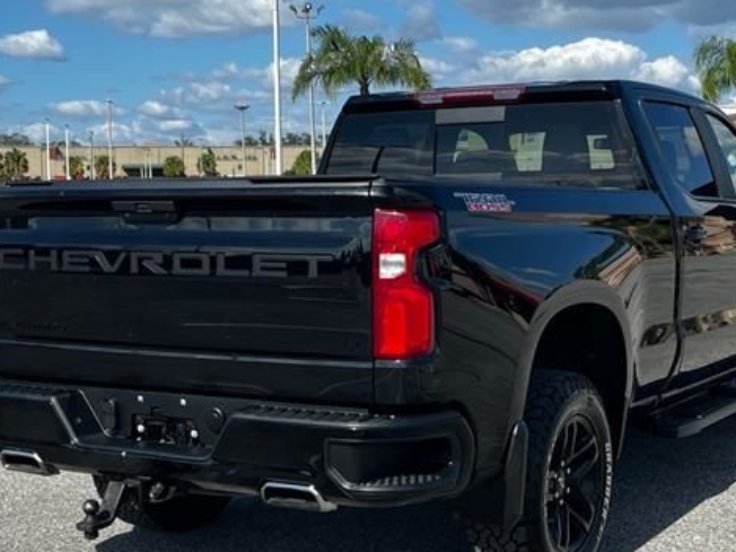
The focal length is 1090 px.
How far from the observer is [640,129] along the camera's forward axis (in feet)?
16.1

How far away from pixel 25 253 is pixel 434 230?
5.04 ft

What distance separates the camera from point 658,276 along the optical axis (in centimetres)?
466

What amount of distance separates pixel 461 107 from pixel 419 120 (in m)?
0.26

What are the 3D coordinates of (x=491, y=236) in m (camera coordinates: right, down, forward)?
(0.40, -0.13, 3.57)

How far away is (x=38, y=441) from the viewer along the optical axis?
3832 mm

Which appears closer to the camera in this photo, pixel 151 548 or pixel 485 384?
pixel 485 384

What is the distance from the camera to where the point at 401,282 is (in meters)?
3.25

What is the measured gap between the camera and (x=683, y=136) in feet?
17.6

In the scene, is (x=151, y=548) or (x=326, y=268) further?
(x=151, y=548)

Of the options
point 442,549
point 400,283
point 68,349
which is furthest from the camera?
point 442,549

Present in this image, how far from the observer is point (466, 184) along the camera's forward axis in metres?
3.58

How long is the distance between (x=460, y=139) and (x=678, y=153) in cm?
106

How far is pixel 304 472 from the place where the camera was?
336 cm

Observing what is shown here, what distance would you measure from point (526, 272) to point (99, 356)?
4.84 feet

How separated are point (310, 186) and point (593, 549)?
6.22ft

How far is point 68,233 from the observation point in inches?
151

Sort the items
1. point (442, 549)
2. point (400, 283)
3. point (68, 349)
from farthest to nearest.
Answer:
1. point (442, 549)
2. point (68, 349)
3. point (400, 283)

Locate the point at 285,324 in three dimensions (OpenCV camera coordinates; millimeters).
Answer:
(-255, 151, 3395)

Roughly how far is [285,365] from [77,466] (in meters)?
0.89

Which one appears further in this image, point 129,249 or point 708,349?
point 708,349

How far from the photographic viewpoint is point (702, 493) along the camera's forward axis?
17.6 feet

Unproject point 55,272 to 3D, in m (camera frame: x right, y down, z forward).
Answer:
(-1.09, -0.01, 3.86)
